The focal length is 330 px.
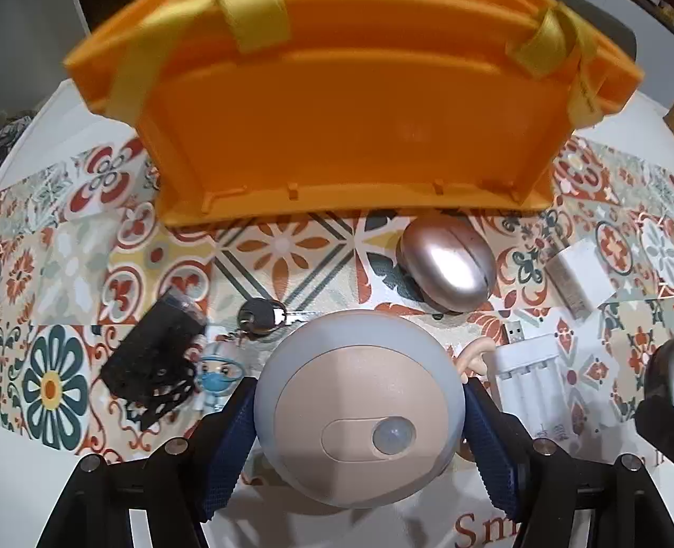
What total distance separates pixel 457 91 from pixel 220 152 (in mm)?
127

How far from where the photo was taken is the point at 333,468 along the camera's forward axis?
0.087 meters

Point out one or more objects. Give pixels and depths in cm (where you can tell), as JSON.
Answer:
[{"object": "figurine keyring", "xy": [258, 317]}, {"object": "orange organizer bag", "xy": [343, 91], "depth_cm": 13.2}]

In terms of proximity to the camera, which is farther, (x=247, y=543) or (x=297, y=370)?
(x=247, y=543)

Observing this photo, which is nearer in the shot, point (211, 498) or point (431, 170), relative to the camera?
point (211, 498)

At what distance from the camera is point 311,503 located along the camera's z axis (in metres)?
0.140

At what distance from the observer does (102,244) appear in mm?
211

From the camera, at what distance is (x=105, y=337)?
0.584 feet

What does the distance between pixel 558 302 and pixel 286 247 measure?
0.616 feet

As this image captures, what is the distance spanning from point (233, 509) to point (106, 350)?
0.427 feet

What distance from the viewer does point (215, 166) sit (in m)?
0.176

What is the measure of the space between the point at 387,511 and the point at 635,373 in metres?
0.210

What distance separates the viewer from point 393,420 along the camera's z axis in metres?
0.086

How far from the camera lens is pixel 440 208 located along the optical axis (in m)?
0.218

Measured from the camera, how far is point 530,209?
0.202 m

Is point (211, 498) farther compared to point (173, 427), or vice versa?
point (173, 427)

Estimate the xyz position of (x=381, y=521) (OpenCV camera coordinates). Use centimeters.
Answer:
(2.1, 13.0, 13.4)

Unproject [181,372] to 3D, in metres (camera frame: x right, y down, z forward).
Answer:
(-0.088, 0.053, 0.163)
